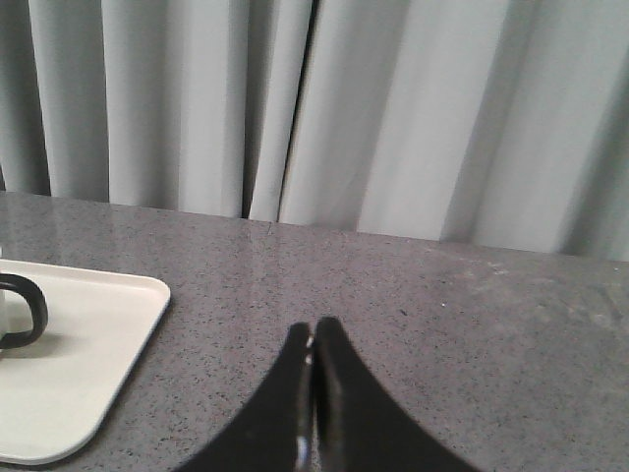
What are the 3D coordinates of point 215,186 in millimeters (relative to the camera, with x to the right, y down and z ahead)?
(-133, -53, 674)

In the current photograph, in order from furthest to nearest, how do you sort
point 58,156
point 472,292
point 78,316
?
1. point 58,156
2. point 472,292
3. point 78,316

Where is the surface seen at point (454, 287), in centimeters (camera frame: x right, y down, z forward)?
(17.1, 7.5, 58.0)

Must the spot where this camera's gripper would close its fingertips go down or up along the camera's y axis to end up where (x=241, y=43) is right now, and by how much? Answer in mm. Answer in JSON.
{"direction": "up", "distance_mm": 254}

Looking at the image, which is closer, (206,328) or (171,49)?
(206,328)

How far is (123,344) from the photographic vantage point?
42.4 cm

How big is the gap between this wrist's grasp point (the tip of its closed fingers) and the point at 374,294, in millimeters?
437

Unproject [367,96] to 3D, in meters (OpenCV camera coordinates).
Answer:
(0.074, -0.170, 0.644)

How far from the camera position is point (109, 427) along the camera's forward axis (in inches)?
13.74

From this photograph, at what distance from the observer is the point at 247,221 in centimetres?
67.9

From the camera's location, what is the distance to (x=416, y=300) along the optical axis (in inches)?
21.43

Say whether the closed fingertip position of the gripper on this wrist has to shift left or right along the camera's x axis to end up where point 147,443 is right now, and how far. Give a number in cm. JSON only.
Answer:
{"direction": "left", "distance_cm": 11.7}

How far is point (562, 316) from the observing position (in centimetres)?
54.9

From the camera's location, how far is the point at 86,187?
70.9 centimetres

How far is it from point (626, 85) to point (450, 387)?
0.450m

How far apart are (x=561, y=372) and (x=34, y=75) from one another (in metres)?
0.727

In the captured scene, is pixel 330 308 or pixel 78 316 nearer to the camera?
pixel 78 316

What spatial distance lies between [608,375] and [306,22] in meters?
0.498

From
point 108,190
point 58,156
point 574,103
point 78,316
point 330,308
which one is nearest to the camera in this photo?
point 78,316

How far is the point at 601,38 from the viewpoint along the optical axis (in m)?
0.586

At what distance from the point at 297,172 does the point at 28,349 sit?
1.233 feet

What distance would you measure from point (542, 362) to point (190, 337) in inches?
13.20

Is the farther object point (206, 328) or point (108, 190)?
point (108, 190)

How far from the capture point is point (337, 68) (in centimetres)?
60.5

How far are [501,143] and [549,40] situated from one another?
136 mm

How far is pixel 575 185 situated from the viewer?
65.6cm

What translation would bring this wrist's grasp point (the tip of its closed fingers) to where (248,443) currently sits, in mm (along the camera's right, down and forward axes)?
(-12, -2, -50)
